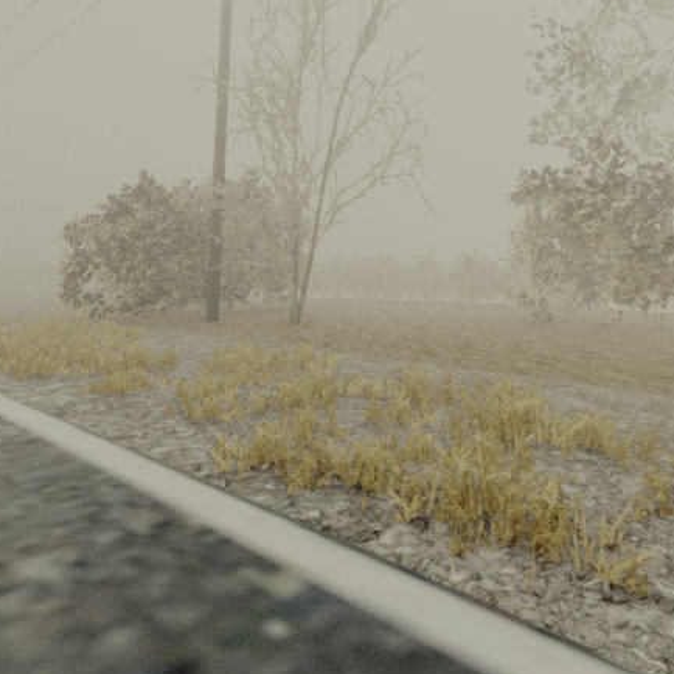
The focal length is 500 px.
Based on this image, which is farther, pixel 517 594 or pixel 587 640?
pixel 517 594

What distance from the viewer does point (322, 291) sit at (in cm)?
2079

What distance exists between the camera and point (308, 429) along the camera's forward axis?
2806mm

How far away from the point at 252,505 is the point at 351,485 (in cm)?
58

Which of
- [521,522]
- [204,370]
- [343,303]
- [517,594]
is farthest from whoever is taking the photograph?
[343,303]

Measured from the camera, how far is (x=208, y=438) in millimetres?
2666

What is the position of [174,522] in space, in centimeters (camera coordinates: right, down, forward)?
(-46, 51, 149)

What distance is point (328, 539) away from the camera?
1456 millimetres

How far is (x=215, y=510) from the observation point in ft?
5.20

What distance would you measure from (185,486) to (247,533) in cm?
41

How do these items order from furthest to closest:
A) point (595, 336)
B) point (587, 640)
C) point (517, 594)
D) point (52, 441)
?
1. point (595, 336)
2. point (52, 441)
3. point (517, 594)
4. point (587, 640)

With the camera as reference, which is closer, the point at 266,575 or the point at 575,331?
the point at 266,575

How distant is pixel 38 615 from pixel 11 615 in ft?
0.17

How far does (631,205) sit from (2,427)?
8.00 m

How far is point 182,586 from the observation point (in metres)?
1.19

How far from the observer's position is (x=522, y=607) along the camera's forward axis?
1.32 metres

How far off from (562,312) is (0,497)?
14.0 meters

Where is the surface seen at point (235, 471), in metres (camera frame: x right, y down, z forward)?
(-0.43, 0.55, 2.21)

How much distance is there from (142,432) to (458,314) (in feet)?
36.8

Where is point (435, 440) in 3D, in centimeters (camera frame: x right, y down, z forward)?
(52, 52, 271)

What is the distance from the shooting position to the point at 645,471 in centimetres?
230

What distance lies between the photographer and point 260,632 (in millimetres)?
1050
